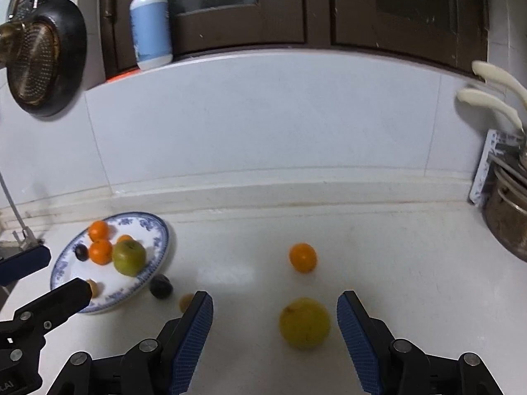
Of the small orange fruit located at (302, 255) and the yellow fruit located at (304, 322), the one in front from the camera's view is the yellow fruit.
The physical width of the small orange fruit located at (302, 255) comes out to 3.2 centimeters.
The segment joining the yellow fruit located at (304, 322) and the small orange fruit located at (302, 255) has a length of 10.5 centimeters.
